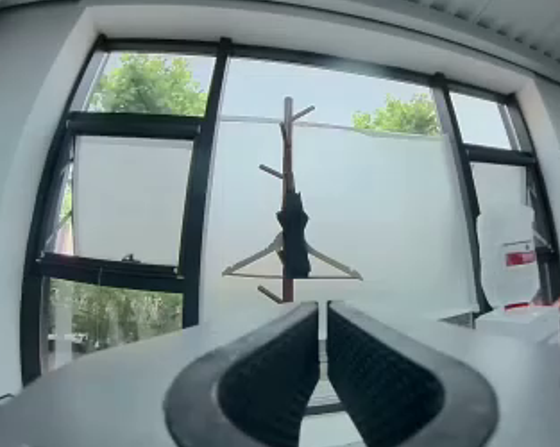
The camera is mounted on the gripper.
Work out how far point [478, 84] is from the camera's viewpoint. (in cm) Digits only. 170.6
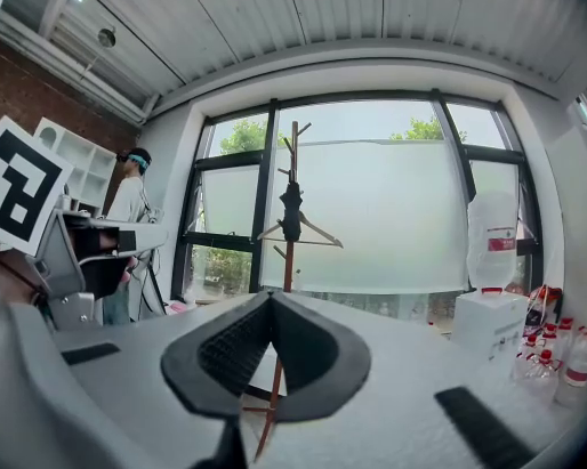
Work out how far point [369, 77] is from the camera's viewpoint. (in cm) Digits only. 111.8
